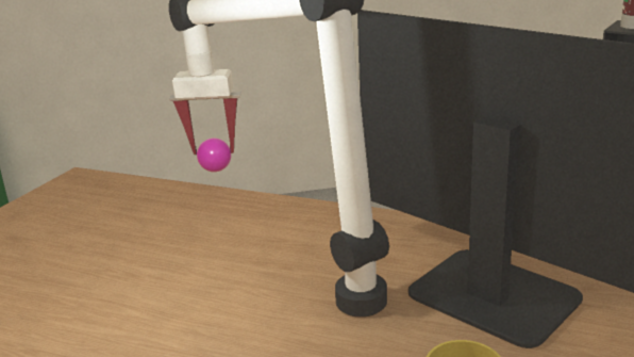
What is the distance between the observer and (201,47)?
1.230m

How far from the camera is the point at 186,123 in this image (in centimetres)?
131.5

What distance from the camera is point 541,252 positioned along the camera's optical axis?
92.8cm

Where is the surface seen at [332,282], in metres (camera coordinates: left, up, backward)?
(-0.025, -0.164, -1.082)

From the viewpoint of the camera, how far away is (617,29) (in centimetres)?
210.5

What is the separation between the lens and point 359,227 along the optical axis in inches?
37.53

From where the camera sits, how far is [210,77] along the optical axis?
125.5 cm

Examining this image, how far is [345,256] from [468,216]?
0.194 meters

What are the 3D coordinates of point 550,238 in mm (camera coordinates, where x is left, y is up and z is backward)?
(-315, -81, -911)

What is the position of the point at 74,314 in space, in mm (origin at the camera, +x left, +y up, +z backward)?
(361, -203, -1046)

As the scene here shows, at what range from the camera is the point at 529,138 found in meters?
0.884

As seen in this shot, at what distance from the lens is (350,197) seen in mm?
940

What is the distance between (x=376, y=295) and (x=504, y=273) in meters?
0.186

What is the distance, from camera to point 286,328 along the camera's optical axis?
0.981 metres

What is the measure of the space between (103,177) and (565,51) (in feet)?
3.477

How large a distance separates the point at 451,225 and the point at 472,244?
0.061 meters
